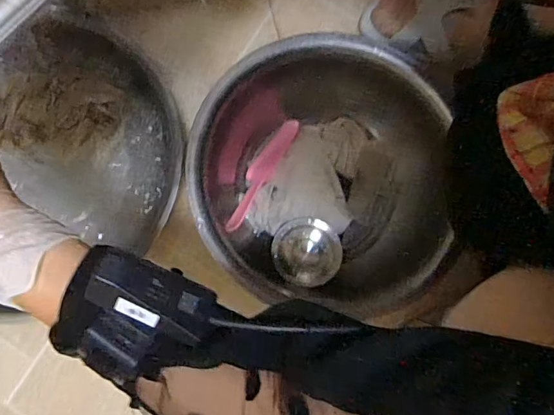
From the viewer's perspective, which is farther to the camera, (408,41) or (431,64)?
(408,41)

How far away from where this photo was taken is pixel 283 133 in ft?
1.953

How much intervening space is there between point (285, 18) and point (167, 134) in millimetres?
255

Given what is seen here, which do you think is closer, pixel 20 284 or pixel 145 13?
pixel 20 284

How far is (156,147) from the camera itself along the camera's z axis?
553mm

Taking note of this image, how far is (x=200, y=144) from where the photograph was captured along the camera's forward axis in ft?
1.729

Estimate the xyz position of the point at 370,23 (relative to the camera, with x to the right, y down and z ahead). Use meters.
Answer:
(0.129, -0.258, 0.649)

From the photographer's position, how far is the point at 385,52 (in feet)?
1.849

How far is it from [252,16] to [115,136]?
26.5 centimetres

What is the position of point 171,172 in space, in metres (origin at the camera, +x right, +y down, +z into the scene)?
(-0.129, -0.044, 0.550)

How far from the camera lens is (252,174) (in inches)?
23.05

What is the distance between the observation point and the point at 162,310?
248 millimetres

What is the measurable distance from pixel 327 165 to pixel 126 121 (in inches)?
9.97

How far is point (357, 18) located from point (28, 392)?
65.6cm

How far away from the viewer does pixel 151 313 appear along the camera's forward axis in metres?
0.248

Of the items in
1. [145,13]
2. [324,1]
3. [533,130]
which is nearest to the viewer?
[533,130]

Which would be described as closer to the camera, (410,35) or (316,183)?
(316,183)

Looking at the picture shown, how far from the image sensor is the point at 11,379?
1.751ft

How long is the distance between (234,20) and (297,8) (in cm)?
9.5

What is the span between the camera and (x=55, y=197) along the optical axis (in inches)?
20.89

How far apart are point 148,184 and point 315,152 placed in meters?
0.209

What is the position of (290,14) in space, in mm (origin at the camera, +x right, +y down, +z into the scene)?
(19, -280, 657)

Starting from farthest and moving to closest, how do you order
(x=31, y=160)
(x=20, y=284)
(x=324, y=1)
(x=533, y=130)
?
(x=324, y=1) → (x=31, y=160) → (x=533, y=130) → (x=20, y=284)
